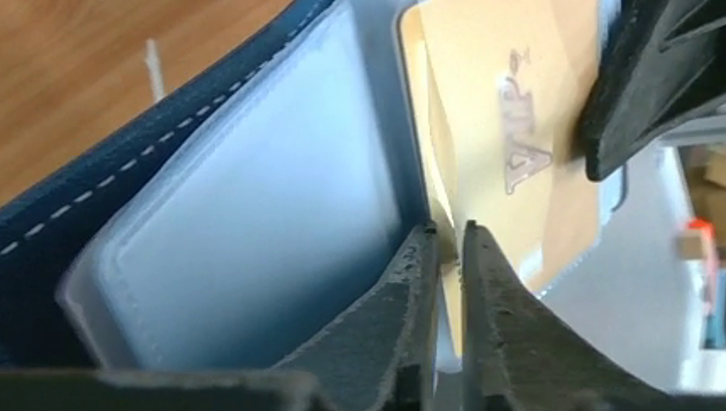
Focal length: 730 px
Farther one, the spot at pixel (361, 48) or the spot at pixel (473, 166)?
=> spot at pixel (473, 166)
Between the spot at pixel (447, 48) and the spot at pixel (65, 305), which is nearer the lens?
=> spot at pixel (65, 305)
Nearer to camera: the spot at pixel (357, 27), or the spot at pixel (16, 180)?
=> spot at pixel (357, 27)
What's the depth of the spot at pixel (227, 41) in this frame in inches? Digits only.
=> 11.1
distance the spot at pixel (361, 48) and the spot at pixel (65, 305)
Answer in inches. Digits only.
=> 2.3
